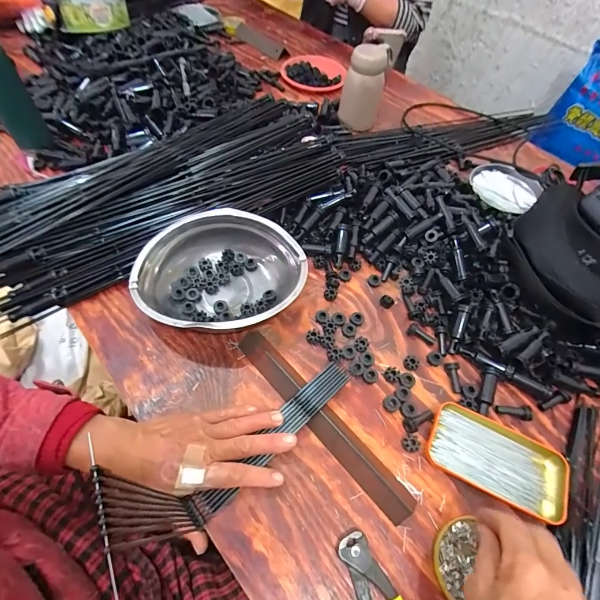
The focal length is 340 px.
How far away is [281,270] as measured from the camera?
485mm

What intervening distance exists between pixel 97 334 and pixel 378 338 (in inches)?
14.67

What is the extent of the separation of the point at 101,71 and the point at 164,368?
688 millimetres

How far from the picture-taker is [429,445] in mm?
393

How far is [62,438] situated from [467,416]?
1.409 feet

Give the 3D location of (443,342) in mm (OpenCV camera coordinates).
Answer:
(194, 57, 464)

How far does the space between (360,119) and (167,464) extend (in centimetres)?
74.3

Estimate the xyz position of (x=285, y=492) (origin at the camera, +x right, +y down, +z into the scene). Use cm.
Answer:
(-1.6, 20.4, 36.3)

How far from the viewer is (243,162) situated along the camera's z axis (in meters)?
0.55

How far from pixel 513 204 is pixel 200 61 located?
2.498 ft

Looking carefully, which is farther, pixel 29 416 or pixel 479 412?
pixel 479 412

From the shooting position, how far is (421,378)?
1.468 feet

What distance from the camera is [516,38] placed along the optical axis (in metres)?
1.45

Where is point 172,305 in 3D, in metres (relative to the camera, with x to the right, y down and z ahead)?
(-0.173, 0.007, 0.467)

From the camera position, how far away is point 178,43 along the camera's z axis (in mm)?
790

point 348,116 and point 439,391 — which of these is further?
point 348,116

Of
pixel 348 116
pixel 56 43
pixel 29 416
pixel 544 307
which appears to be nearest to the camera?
pixel 29 416

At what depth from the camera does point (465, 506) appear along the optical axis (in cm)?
36.5

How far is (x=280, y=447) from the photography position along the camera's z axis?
36.2cm

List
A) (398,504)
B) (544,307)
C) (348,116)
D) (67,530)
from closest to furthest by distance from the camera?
(398,504) → (67,530) → (544,307) → (348,116)

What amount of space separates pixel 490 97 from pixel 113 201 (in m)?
1.81

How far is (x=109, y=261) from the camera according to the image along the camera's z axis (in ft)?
1.55

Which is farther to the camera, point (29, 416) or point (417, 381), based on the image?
point (417, 381)
